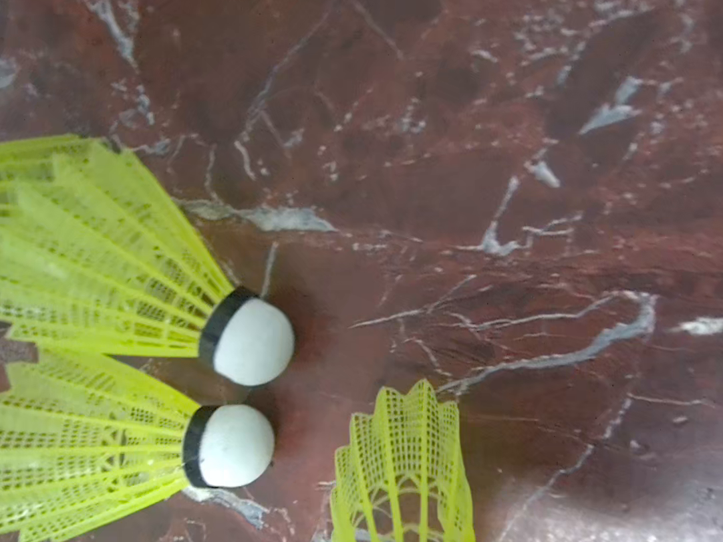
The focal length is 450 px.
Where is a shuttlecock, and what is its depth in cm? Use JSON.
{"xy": [106, 279], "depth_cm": 12.8}
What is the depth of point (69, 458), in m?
0.14
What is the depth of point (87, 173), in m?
0.13
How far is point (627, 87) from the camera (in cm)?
11.5
